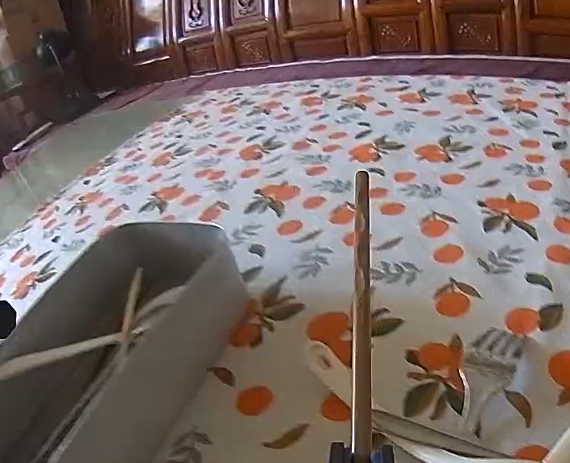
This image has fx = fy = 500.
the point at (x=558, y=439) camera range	0.19 m
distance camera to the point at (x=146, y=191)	0.56 m
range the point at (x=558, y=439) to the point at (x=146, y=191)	0.49 m
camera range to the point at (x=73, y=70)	1.84 m
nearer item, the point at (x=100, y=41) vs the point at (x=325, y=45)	the point at (x=325, y=45)
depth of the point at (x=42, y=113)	1.77 m
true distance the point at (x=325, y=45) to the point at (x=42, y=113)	1.12 m
